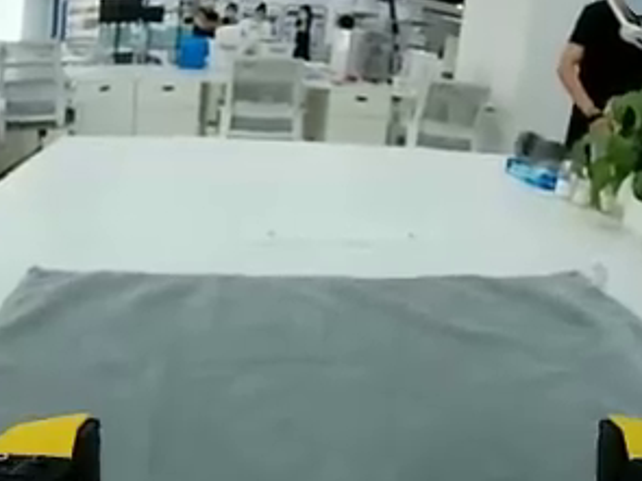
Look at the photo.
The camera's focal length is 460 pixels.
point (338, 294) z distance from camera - 48.6 cm.
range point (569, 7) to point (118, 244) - 357.3 cm.
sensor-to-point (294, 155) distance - 102.9 cm.
